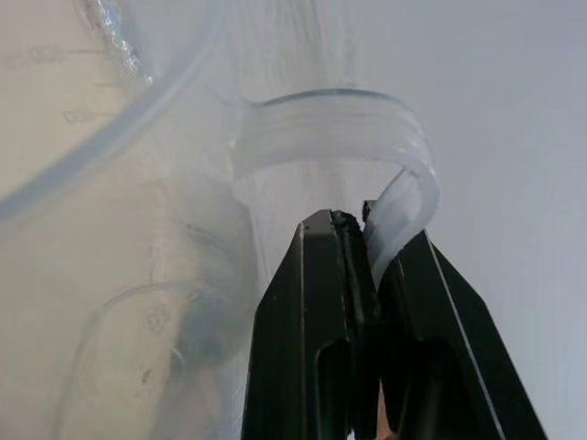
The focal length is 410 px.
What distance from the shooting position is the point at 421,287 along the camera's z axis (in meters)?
0.059

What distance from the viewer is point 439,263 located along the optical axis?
63 mm

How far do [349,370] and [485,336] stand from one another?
19mm

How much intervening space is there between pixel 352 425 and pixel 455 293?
0.028 metres

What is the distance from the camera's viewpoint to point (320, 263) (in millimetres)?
60

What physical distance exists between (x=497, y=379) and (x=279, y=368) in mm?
28

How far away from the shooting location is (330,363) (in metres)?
0.055

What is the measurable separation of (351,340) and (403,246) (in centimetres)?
1.8

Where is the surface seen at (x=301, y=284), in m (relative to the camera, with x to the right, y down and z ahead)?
(0.001, 0.009, 0.058)

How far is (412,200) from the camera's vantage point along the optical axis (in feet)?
0.215

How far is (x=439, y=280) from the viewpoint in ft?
0.198

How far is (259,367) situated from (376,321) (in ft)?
0.060

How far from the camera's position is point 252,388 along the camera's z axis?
0.051 m

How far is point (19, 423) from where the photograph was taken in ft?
0.419

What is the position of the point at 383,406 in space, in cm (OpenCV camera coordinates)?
(1.5, 3.1, 6.7)

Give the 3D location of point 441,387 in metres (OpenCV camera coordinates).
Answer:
(0.020, 0.023, 0.055)

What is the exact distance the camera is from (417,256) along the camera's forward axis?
0.063m
